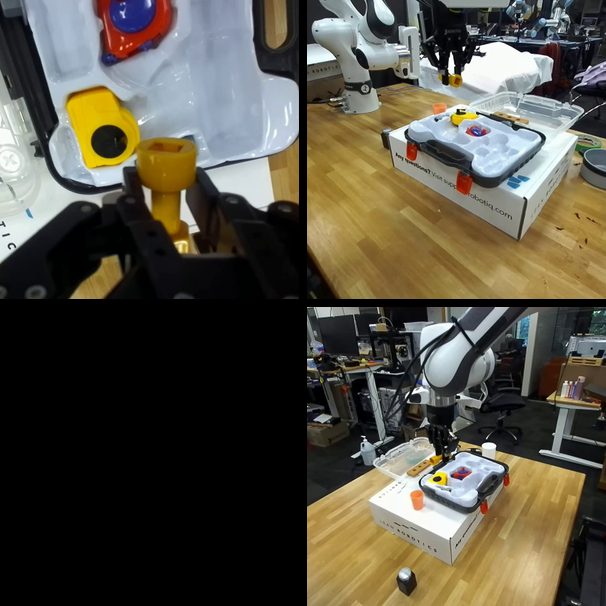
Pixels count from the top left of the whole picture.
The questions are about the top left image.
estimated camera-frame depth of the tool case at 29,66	0.235 m
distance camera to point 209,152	0.270 m
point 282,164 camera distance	0.469 m
